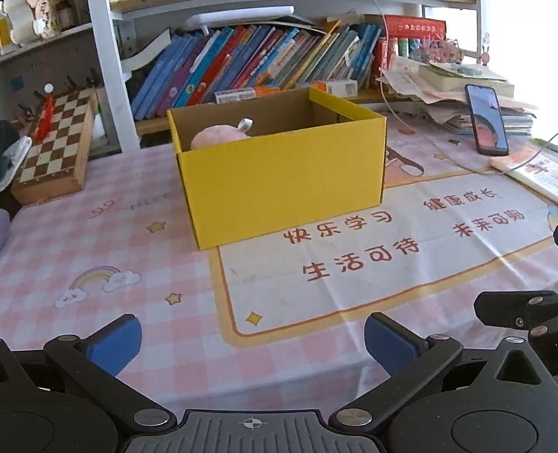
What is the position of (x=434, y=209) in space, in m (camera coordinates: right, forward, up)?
(0.207, 0.426, 0.023)

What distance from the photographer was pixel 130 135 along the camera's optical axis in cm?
68.6

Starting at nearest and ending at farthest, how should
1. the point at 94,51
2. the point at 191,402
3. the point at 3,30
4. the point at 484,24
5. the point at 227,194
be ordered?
the point at 191,402
the point at 227,194
the point at 3,30
the point at 484,24
the point at 94,51

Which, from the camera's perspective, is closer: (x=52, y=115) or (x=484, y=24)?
(x=52, y=115)

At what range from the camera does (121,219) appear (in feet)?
1.492

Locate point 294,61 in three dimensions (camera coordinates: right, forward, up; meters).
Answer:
(0.043, 0.770, 0.401)

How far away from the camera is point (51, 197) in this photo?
1.766ft

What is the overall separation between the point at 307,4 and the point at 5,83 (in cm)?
90.5

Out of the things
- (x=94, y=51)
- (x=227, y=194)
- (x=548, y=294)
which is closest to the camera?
(x=548, y=294)

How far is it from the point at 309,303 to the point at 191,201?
0.515 feet

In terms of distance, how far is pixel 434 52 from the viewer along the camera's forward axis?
793 millimetres

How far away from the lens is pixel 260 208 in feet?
1.246

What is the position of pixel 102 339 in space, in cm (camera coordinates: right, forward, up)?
(-5.6, 9.6, -3.6)

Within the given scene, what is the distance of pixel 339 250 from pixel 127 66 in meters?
0.599

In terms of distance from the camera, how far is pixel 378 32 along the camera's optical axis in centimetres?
76.2

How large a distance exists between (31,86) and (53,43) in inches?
5.93

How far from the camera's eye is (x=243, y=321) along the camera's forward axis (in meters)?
0.295

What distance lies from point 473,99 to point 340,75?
1.134ft

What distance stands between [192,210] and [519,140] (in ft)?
2.406

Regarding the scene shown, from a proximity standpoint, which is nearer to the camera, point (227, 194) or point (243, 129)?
point (227, 194)

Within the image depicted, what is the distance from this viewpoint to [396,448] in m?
0.050

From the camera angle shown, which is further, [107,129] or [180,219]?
[107,129]

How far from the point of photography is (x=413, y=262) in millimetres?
345
